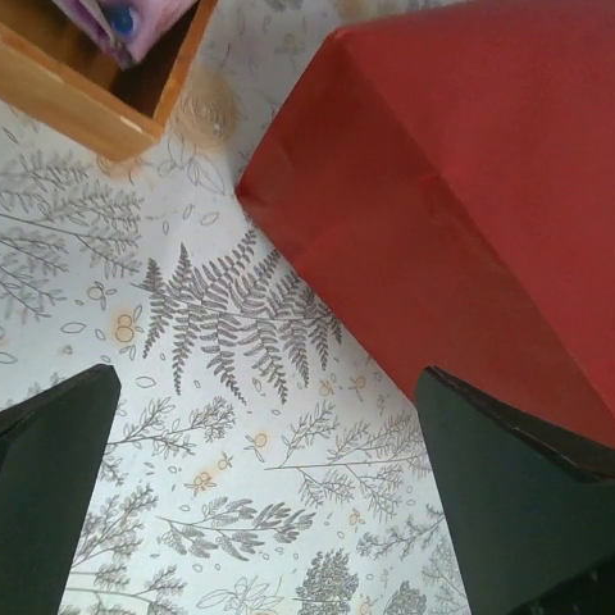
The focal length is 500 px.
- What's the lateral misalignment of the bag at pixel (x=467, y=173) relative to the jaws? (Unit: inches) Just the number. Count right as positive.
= 2.7
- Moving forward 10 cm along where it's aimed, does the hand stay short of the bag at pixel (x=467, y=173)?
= No.
